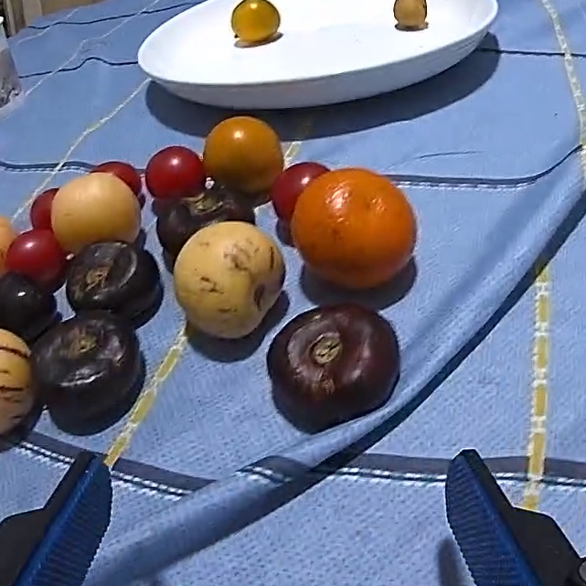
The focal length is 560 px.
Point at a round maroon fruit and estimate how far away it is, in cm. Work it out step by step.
Position in the image: (177, 171)
Opposite edges: (144, 177), (204, 167)
Apparent span = sqrt((204 - 144)**2 + (177 - 167)**2) = 61 px
True span ~ 3.0 cm
Distance = focal length * true span / apparent span = 560 * 3.0 / 61 = 27.5 cm
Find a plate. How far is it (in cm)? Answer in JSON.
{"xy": [340, 47], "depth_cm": 37.1}
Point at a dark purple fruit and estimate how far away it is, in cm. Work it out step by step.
Position in the image: (335, 361)
Opposite edges: (272, 385), (396, 340)
Apparent span = sqrt((396 - 272)**2 + (385 - 340)**2) = 132 px
True span ~ 4.1 cm
Distance = focal length * true span / apparent span = 560 * 4.1 / 132 = 17.4 cm
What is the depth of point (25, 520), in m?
0.085
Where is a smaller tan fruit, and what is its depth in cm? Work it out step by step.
Position in the image: (229, 274)
Opposite edges: (194, 326), (259, 229)
Apparent span = sqrt((259 - 194)**2 + (326 - 229)**2) = 117 px
True span ~ 4.1 cm
Distance = focal length * true span / apparent span = 560 * 4.1 / 117 = 19.6 cm
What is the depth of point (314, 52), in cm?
37.6
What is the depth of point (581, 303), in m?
0.187
